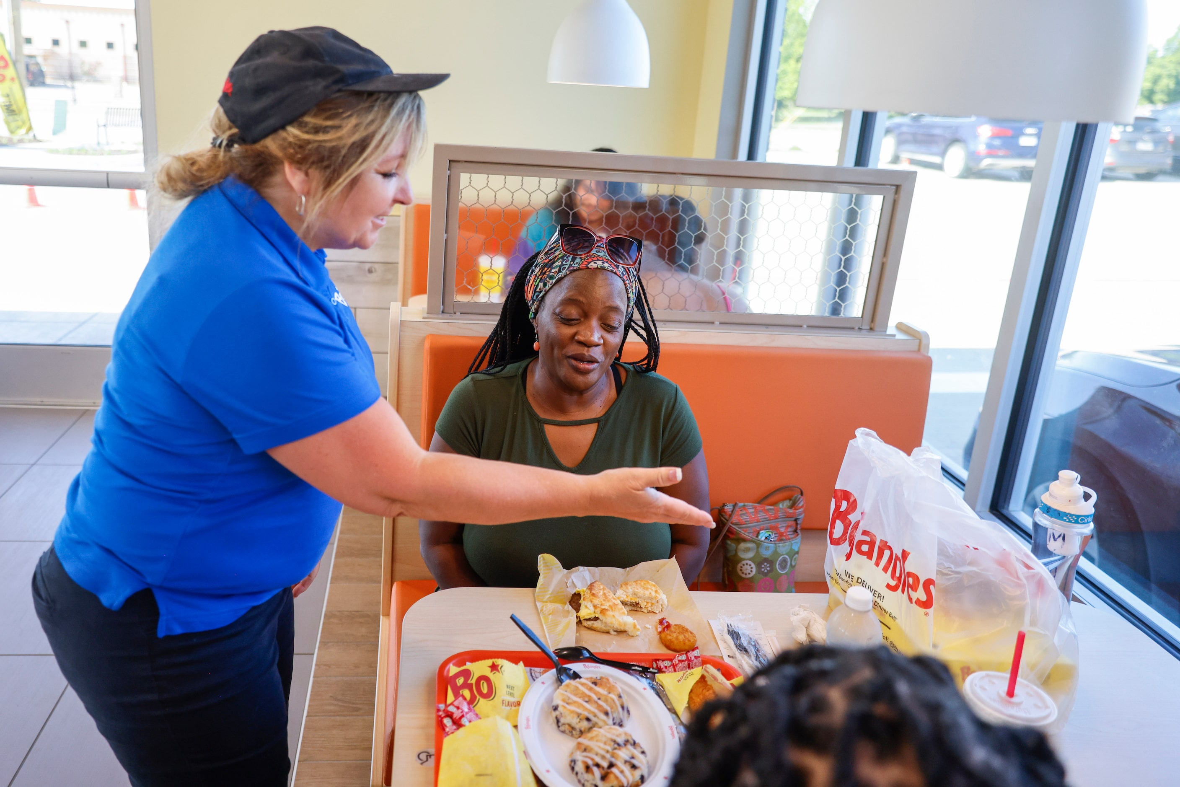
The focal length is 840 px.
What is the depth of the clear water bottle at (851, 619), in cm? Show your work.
Opposite edges: (854, 586), (854, 646)
Real size ~ 7.6 cm
Size in pixels = 646 - 586 = 60 px
Depth = focal length * real size / size in pixels = 840 * 7.6 / 60 = 106.4 cm
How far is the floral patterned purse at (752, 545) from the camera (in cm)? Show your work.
Opposite edges: (780, 486), (780, 591)
Real size ~ 23.3 cm
Size in pixels = 591 - 486 = 105 px
Depth = focal length * real size / size in pixels = 840 * 23.3 / 105 = 186.4 cm
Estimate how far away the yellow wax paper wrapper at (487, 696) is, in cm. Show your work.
Opposite edges: (447, 688), (528, 688)
Real size ~ 10.2 cm
Size in pixels = 528 - 447 = 81 px
Depth = focal length * real size / size in pixels = 840 * 10.2 / 81 = 105.8 cm
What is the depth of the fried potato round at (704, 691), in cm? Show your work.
Opposite edges: (687, 704), (712, 686)
Real size ~ 3.9 cm
Size in pixels = sqrt((712 - 687)**2 + (704 - 686)**2) = 31 px
Depth = focal length * real size / size in pixels = 840 * 3.9 / 31 = 105.7 cm
